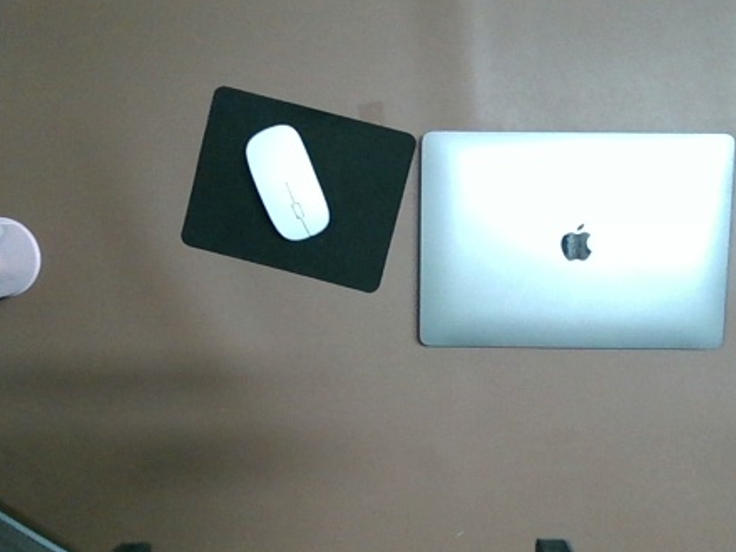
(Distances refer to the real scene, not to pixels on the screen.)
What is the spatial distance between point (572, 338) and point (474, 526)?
223 mm

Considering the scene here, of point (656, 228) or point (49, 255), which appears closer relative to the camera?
point (656, 228)

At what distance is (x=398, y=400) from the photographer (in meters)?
0.665

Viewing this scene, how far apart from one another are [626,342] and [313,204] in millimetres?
341

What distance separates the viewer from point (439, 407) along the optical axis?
0.662 m

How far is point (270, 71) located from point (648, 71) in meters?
0.370

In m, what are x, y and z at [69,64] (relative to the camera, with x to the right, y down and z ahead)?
(-0.299, -0.211, 0.668)

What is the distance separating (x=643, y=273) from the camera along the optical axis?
63.5 centimetres

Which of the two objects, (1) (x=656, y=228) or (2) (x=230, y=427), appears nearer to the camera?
(1) (x=656, y=228)

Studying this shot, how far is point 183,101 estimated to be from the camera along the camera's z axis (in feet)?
2.173

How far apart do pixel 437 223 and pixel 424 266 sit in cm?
4.5

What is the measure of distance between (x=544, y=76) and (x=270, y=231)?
0.311m

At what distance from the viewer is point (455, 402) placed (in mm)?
661

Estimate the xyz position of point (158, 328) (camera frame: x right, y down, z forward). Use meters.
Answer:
(-0.218, 0.056, 0.678)

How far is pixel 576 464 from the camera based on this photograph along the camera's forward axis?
25.83 inches

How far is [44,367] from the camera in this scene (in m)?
0.689

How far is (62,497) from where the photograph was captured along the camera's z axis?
2.282 feet

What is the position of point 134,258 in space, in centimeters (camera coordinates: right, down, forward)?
(-24.0, -1.7, 67.5)

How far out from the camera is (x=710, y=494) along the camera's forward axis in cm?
64.8

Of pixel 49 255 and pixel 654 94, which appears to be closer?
pixel 654 94

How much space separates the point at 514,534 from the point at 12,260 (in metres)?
0.581
